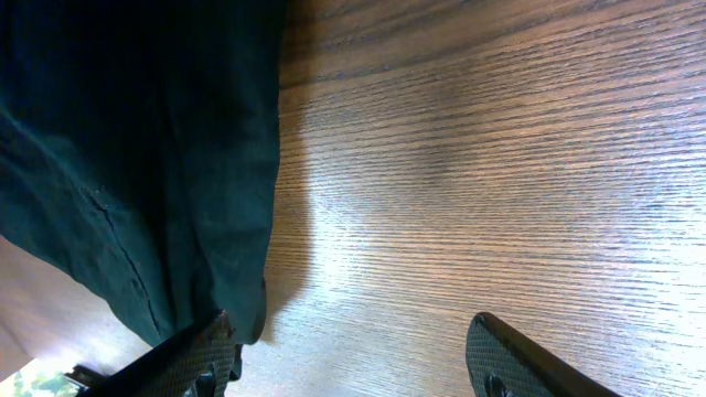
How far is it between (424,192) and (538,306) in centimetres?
6.1

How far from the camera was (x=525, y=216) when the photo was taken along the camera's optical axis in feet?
0.396

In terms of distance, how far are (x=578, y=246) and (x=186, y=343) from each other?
11.7 cm

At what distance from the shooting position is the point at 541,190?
11.4 centimetres

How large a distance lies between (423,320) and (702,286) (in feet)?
0.320

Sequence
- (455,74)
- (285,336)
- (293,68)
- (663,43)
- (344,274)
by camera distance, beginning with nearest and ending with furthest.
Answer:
(663,43) < (455,74) < (293,68) < (344,274) < (285,336)

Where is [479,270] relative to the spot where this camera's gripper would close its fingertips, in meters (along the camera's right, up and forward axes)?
(0.051, 0.006, 0.044)

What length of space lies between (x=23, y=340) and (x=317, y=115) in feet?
3.169

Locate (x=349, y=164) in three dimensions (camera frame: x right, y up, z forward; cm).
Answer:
(0.0, 1.3, 14.5)

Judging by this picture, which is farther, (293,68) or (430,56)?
(293,68)

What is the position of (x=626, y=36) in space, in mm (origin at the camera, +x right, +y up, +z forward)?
(69, 40, 88)

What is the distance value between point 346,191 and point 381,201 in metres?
0.016

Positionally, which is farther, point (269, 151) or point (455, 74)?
point (269, 151)

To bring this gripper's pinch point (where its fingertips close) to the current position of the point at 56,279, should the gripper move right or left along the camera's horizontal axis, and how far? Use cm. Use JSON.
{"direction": "left", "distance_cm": 35.2}

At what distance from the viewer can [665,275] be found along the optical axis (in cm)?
10.8

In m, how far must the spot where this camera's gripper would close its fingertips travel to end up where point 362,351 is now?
0.116

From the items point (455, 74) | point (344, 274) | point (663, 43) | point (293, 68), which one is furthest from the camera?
point (344, 274)

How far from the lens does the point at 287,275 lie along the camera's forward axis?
0.199 metres

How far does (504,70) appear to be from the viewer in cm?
10.4

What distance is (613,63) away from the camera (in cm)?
9.1

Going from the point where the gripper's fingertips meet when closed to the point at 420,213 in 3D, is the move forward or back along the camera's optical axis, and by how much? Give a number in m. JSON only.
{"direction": "forward", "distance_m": 0.045}

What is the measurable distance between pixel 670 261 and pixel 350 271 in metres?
0.118

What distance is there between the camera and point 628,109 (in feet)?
0.309

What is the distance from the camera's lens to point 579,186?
0.355 feet

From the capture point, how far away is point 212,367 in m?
0.081

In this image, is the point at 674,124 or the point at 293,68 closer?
the point at 674,124

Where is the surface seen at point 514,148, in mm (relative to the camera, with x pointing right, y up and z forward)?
(52, 15, 112)
